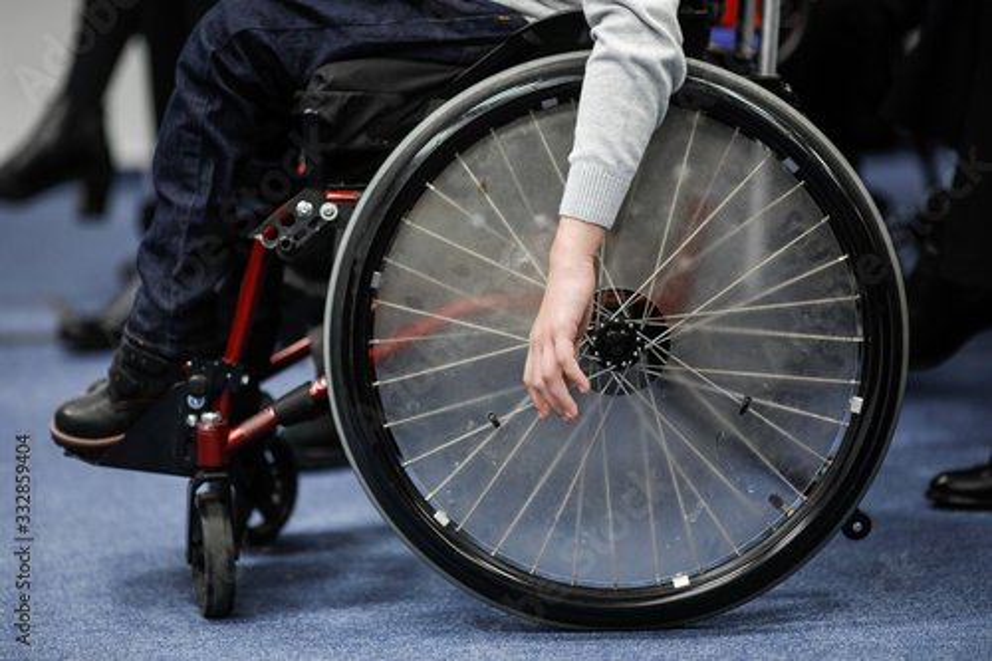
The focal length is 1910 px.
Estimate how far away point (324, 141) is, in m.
1.954
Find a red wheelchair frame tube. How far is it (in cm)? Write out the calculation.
Position in the image: (233, 354)
Opposite edges: (207, 467), (260, 241)
Size in pixels = sqrt((260 - 207)^2 + (467 - 241)^2) = 232 px
Physical size ≈ 24.9 cm
Distance from the camera = focal length * physical size / size in pixels = 1910 * 24.9 / 232 = 205.0 cm
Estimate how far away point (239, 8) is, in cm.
196.4
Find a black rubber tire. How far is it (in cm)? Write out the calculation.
Position in the image: (429, 501)
Opposite edges: (326, 362), (901, 378)
Size in pixels = sqrt((901 - 326)^2 + (378 - 362)^2) = 575 px
Physical size ≈ 57.8 cm
Distance from the camera = focal length * physical size / size in pixels = 1910 * 57.8 / 575 = 192.0 cm
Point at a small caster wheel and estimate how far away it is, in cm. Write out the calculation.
Position in the image: (213, 554)
Opposite edges: (211, 489), (215, 616)
Size in pixels = sqrt((215 - 211)^2 + (616 - 489)^2) = 127 px
Physical size ≈ 13.5 cm
Distance from the camera = focal length * physical size / size in pixels = 1910 * 13.5 / 127 = 203.0 cm
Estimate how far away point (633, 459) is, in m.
1.967
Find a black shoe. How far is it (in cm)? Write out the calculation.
Position in the image: (116, 399)
Opposite edges: (58, 443), (173, 360)
Size in pixels = sqrt((173 - 58)^2 + (443 - 360)^2) = 142 px
Physical size ≈ 15.4 cm
Distance from the camera = focal length * physical size / size in pixels = 1910 * 15.4 / 142 = 207.1 cm
